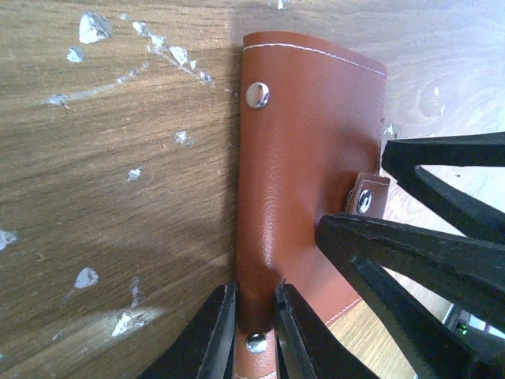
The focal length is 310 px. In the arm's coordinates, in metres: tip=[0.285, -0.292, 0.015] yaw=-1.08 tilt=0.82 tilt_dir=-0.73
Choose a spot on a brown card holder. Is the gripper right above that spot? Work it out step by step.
Brown card holder: at (308, 144)
Going straight down, the gripper lands at: (253, 303)
Offset right in the picture ≈ 0.017 m
Offset up in the picture ≈ 0.047 m
Picture right, in the arm's axes = (cos(yaw), sin(yaw)) = (cos(-1.08), sin(-1.08)) = (0.471, -0.882)
Picture up, in the arm's axes = (-sin(yaw), cos(yaw)) = (0.882, 0.471)
Move = offset right × picture right + offset up × picture up = 0.017 × (0.471, -0.882) + 0.047 × (0.882, 0.471) = (0.049, 0.007) m
Target = tip + move = (0.285, -0.292) + (0.049, 0.007) = (0.334, -0.285) m
Length of the move = √(0.049² + 0.007²) = 0.049 m
Lined up (within 0.02 m)? 0.049 ≥ 0.02, so no
